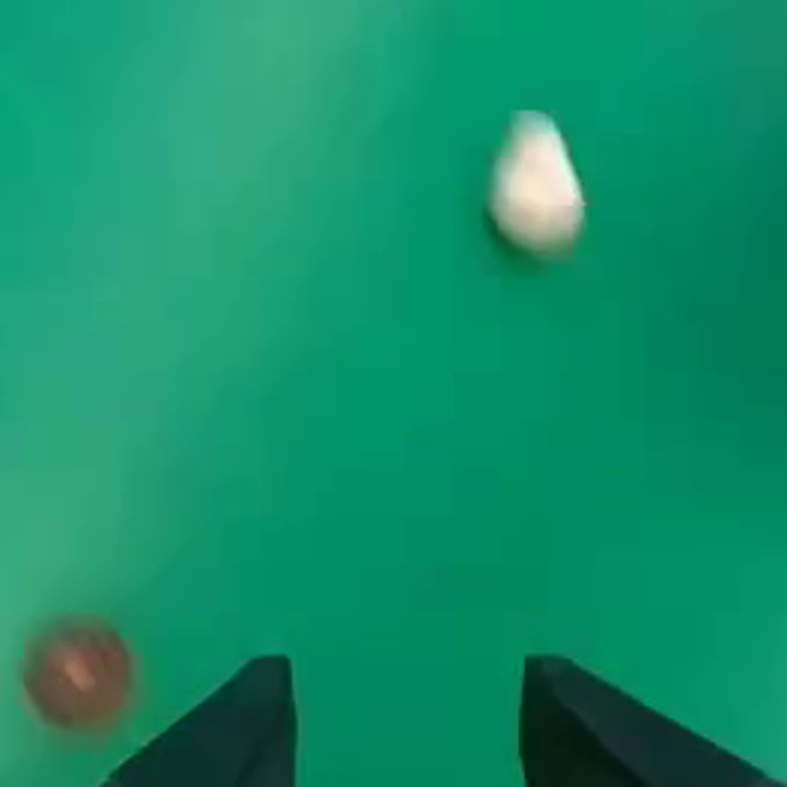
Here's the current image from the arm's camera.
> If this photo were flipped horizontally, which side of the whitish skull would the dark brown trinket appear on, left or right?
right
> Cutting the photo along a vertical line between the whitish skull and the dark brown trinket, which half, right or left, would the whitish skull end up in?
right
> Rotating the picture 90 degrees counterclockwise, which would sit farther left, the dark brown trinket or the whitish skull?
the whitish skull
